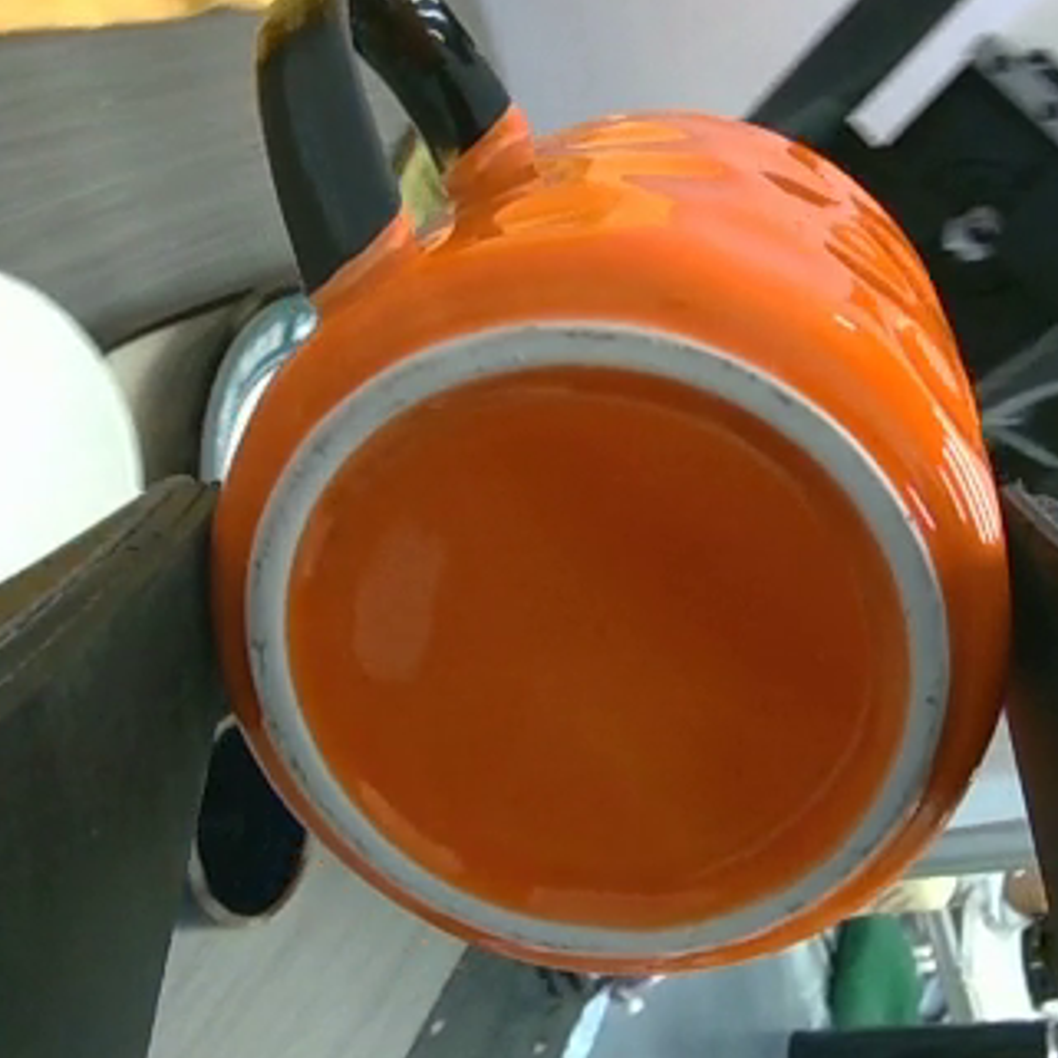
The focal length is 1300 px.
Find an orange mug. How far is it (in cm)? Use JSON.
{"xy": [614, 614], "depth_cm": 12.3}
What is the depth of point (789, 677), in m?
0.124
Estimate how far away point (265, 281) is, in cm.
60.7
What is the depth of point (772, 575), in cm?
12.1
